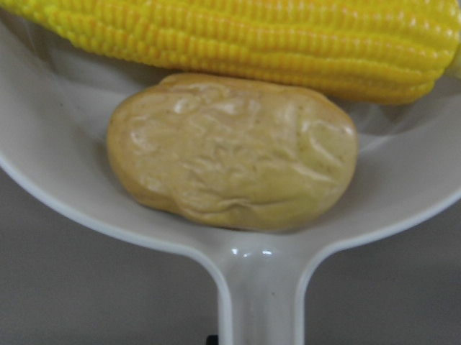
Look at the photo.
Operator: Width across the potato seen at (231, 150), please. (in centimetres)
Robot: 5.9 centimetres
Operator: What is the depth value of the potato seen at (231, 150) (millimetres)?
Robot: 124 millimetres
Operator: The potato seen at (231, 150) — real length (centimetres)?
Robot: 9.8 centimetres
